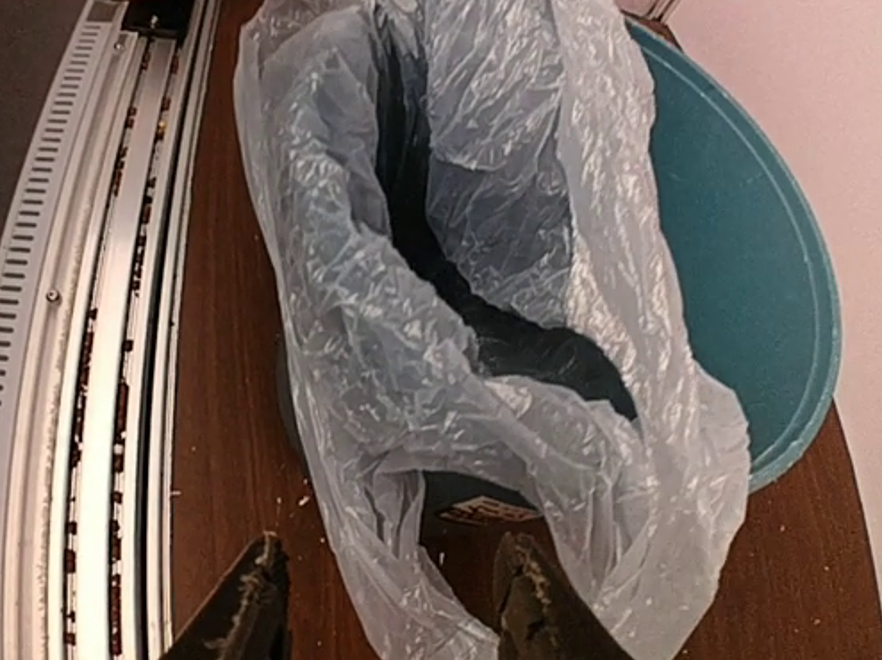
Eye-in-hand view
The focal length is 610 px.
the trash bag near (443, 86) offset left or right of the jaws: Right 2 cm.
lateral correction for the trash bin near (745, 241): Right.
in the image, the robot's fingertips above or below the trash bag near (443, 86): Below.
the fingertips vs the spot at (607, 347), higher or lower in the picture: Lower.
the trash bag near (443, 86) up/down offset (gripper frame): Up 5 cm.
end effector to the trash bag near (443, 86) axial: 18 cm.
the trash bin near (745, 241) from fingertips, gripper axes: Right 18 cm, then down 2 cm, then forward 19 cm.
